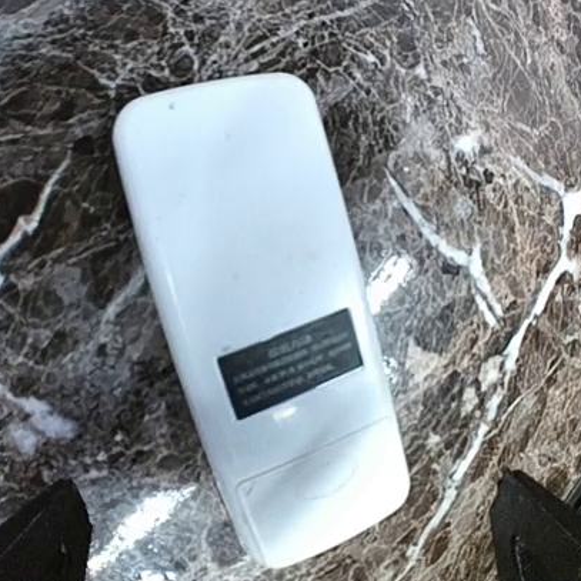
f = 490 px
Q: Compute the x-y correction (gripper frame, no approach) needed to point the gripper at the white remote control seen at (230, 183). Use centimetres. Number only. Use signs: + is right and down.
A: [-1.5, -5.4]
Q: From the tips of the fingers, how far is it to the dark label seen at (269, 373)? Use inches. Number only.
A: 1.4
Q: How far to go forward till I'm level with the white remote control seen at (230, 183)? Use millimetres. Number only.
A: 50
